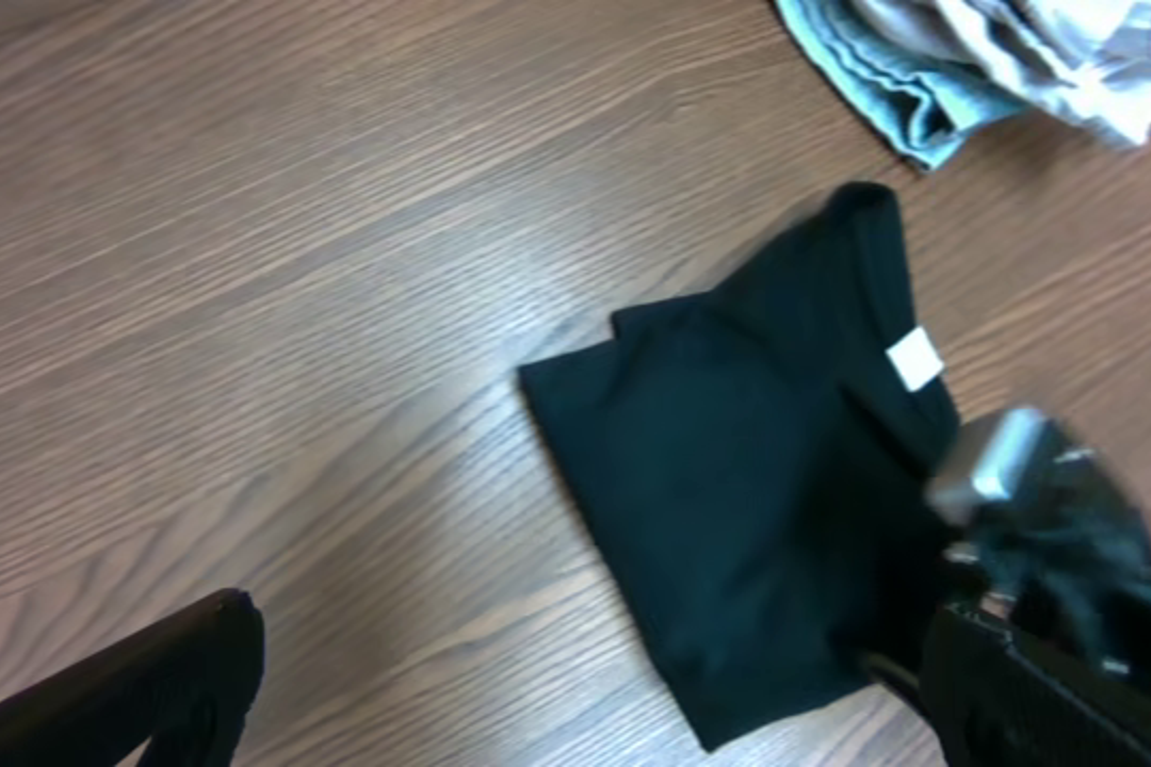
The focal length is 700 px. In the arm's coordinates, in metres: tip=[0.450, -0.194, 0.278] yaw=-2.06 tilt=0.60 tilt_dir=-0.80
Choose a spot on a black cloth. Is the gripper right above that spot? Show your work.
Black cloth: pixel (749, 446)
Spot straight below the gripper: (487, 503)
Gap right in the image ~ 0.128 m
Gap up in the image ~ 0.031 m
Image right, in the arm's axes = (cos(yaw), sin(yaw)) = (cos(-2.06), sin(-2.06)) = (-0.470, -0.883)
Image up, in the arm's axes = (-sin(yaw), cos(yaw)) = (0.883, -0.470)
Move = gap right * image right + gap up * image up = 0.128 * (-0.470, -0.883) + 0.031 * (0.883, -0.470) = (-0.033, -0.128) m
New position = tip + move = (0.450, -0.194) + (-0.033, -0.128) = (0.417, -0.322) m
Distance to move = sqrt((-0.033)**2 + (-0.128)**2) = 0.132 m
Lined up (within 0.02 m)? 0.132 >= 0.02, so no
